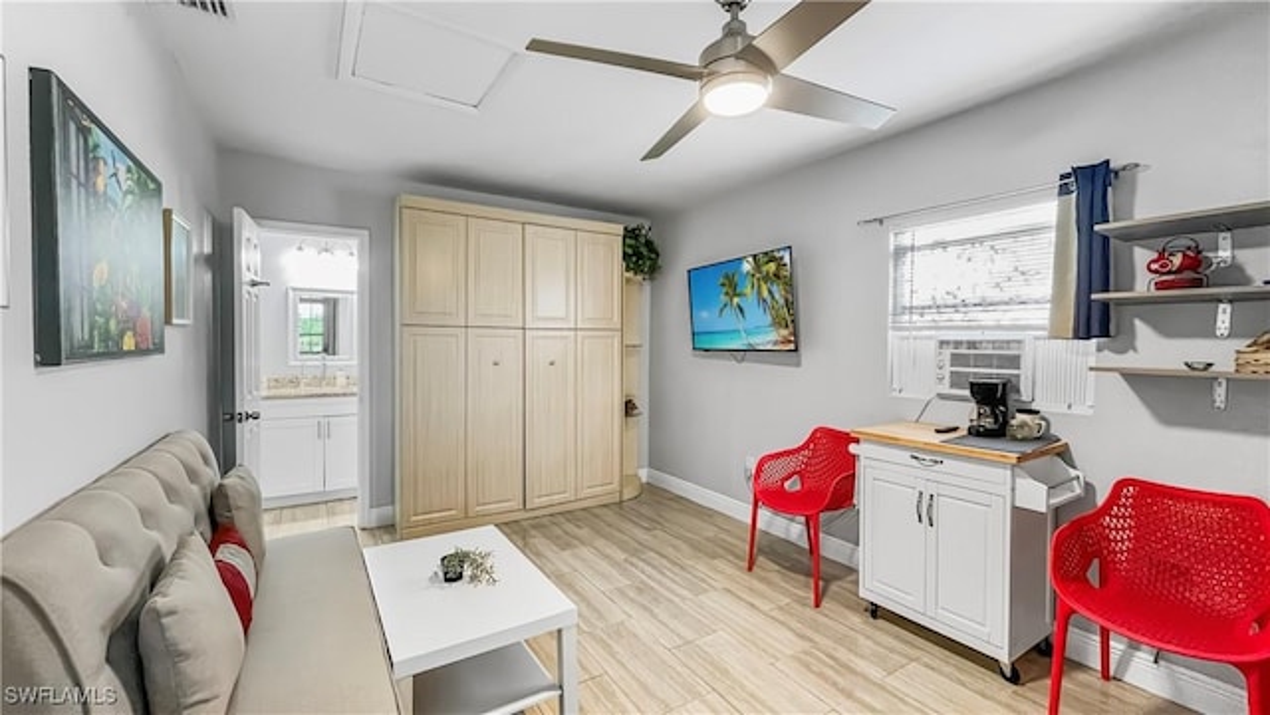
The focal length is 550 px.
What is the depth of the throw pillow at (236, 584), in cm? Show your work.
Endpoints: (220, 523), (246, 635)
True span ≈ 35.8 cm
Apparent span = sqrt((246 - 220)^2 + (635 - 523)^2) = 115 px
Depth = focal length * true span / apparent span = 550 * 35.8 / 115 = 171.2 cm
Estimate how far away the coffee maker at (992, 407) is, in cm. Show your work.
Endpoints: (989, 378), (989, 437)
True span ≈ 26.8 cm
Apparent span = 437 - 378 = 59 px
Depth = focal length * true span / apparent span = 550 * 26.8 / 59 = 249.8 cm
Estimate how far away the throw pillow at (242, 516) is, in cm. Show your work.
Endpoints: (250, 470), (259, 573)
True span ≈ 37.8 cm
Apparent span = sqrt((259 - 250)^2 + (573 - 470)^2) = 103 px
Depth = focal length * true span / apparent span = 550 * 37.8 / 103 = 201.8 cm
